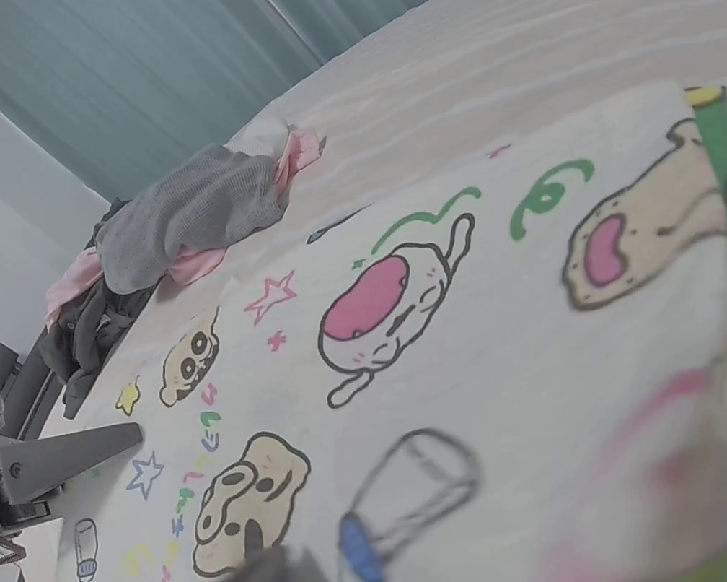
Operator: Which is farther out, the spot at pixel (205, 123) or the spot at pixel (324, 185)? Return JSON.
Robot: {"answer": "spot at pixel (205, 123)"}
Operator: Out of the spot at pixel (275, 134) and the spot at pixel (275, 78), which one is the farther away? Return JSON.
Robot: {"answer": "spot at pixel (275, 78)"}
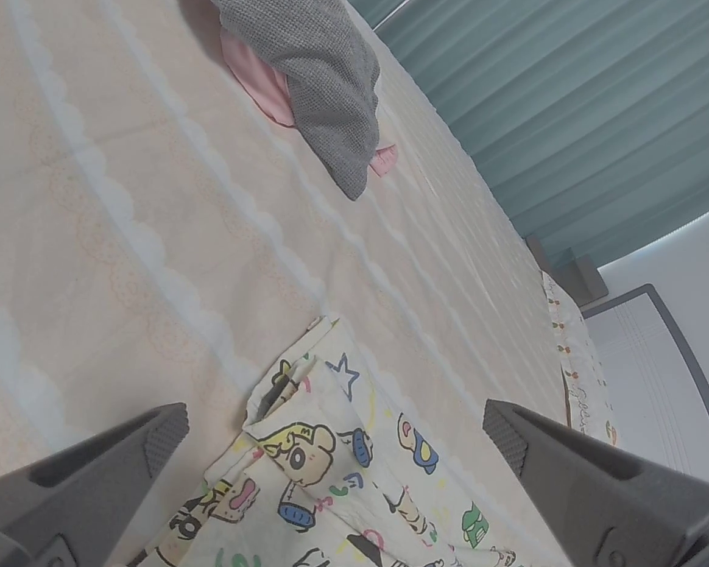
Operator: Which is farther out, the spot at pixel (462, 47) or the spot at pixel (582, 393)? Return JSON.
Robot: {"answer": "spot at pixel (462, 47)"}
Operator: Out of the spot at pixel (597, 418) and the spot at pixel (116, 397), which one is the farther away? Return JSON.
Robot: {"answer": "spot at pixel (597, 418)"}
